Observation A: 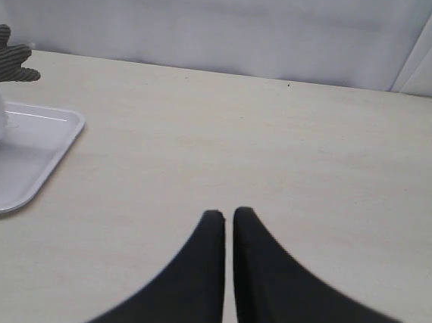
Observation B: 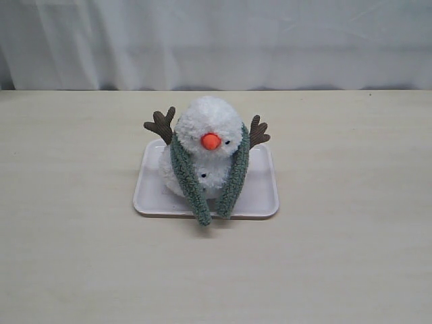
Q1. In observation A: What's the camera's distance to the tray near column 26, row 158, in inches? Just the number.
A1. 16.6

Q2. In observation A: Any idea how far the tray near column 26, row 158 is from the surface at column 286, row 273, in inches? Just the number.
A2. 16.3

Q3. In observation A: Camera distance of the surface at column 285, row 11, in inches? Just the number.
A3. 25.0

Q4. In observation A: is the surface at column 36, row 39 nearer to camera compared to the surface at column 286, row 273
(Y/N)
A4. N

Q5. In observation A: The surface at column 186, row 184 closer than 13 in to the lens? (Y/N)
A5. N

